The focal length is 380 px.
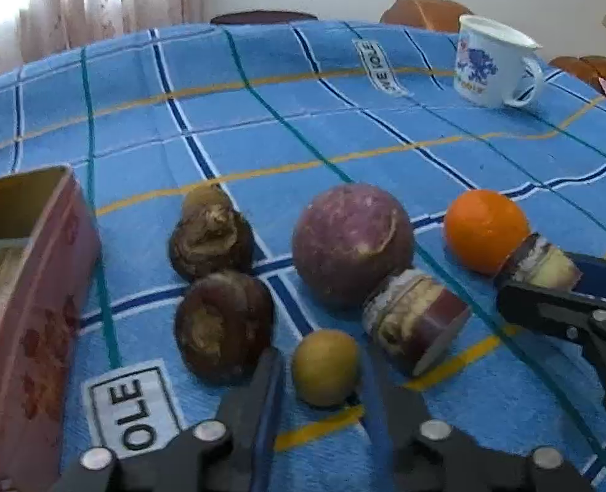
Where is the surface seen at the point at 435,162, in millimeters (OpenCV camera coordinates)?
(97, -62, 259)

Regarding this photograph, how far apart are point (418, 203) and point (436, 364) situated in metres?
0.110

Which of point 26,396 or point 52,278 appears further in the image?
point 52,278

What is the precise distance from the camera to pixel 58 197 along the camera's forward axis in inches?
5.43

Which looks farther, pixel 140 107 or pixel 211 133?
pixel 140 107

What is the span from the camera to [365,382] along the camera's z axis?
0.104 m

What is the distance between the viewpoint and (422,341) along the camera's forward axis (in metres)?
0.120

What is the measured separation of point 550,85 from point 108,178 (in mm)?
513

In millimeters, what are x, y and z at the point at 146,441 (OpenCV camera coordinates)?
(-55, 67, 110)

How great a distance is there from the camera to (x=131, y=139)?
0.270m

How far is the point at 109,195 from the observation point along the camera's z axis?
0.215 meters

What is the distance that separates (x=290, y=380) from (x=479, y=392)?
0.075m

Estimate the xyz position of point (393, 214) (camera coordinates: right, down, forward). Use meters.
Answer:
(0.034, -0.012, 0.137)

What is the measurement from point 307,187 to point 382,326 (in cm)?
11.9

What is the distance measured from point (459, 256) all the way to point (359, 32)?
0.344 meters

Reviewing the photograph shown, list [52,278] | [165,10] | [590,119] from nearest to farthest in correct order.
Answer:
[52,278], [590,119], [165,10]

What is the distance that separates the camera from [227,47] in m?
0.345

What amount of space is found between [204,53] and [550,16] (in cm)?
272.6

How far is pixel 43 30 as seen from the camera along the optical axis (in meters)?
0.906

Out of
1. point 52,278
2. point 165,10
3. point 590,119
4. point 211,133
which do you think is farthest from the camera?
point 165,10

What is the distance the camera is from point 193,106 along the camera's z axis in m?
0.313

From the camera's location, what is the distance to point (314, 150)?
0.261 meters

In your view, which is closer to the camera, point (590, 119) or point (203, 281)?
point (203, 281)
